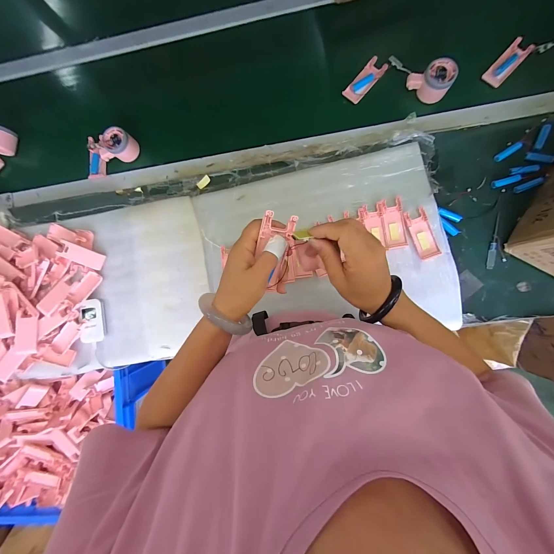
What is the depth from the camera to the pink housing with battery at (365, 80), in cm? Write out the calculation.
Edges: (386, 63), (352, 102)
Real size across the line of sight ~ 11.4 cm
Size in pixels = sqrt((386 - 352)**2 + (102 - 63)**2) = 52 px
Focal length ~ 260 px
Depth = focal length * real size / size in pixels = 260 * 11.4 / 52 = 57.0 cm
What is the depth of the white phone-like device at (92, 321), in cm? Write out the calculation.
Edges: (92, 299), (92, 343)
Real size across the line of sight ~ 10.2 cm
Size in pixels = 343 - 299 = 44 px
Depth = focal length * real size / size in pixels = 260 * 10.2 / 44 = 60.3 cm
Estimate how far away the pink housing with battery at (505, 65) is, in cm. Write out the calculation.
Edges: (533, 44), (492, 87)
Real size across the line of sight ~ 12.2 cm
Size in pixels = sqrt((533 - 492)**2 + (87 - 44)**2) = 59 px
Depth = focal length * real size / size in pixels = 260 * 12.2 / 59 = 53.8 cm
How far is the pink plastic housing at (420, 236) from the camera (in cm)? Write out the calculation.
Edges: (407, 212), (426, 259)
Real size across the line of sight ~ 10.2 cm
Size in pixels = sqrt((426 - 407)**2 + (259 - 212)**2) = 51 px
Depth = focal length * real size / size in pixels = 260 * 10.2 / 51 = 52.0 cm
